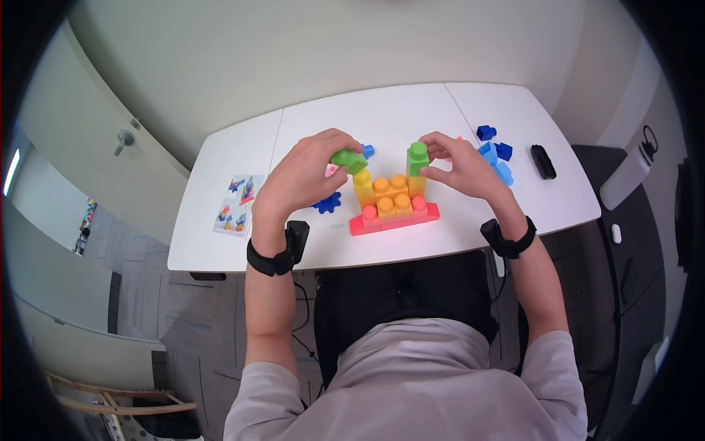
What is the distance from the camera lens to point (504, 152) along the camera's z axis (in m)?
0.486

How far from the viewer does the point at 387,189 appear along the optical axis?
412 millimetres

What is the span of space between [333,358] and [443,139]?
0.534m

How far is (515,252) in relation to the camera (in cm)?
27.8

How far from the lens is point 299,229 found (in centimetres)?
33.9

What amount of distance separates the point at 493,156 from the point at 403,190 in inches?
11.05

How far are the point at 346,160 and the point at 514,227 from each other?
10.69 inches

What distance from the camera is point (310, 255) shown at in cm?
49.4

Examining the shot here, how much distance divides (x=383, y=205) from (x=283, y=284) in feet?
0.737

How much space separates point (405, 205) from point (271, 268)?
0.255 metres

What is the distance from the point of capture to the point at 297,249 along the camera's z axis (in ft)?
1.155

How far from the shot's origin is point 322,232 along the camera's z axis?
510 millimetres

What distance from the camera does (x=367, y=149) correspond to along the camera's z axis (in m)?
0.549

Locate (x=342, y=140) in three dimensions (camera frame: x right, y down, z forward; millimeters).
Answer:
(-8, -100, 290)

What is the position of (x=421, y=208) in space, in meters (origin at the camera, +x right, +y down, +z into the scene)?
(0.140, -0.014, 0.422)

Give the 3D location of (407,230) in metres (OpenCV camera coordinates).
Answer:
(0.124, 0.033, 0.468)

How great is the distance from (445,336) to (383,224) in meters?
0.256

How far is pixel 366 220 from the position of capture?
441mm
